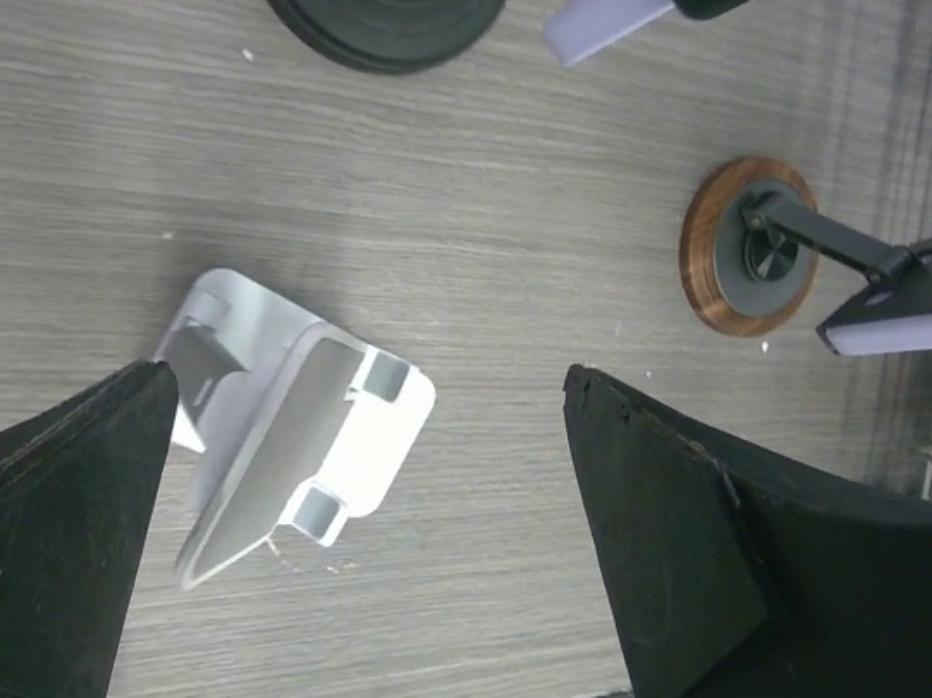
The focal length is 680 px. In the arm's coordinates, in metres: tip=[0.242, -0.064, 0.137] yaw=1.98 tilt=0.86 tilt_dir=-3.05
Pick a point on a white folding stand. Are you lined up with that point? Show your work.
White folding stand: at (265, 413)
Going straight down, the gripper lands at: (338, 359)
Offset right in the image: about -0.023 m
Offset up in the image: about -0.006 m
Image right, in the arm's axes = (cos(yaw), sin(yaw)) = (cos(1.98), sin(1.98)) = (-0.398, 0.917)
Image up, in the arm's axes = (-sin(yaw), cos(yaw)) = (-0.917, -0.398)
Move = offset right * image right + offset up * image up = -0.023 * (-0.398, 0.917) + (-0.006) * (-0.917, -0.398) = (0.015, -0.019) m
New position = tip + move = (0.242, -0.064) + (0.015, -0.019) = (0.257, -0.083) m
Distance to move = sqrt(0.015^2 + (-0.019)^2) = 0.024 m
Lined up (within 0.02 m)? 0.024 >= 0.02, so no
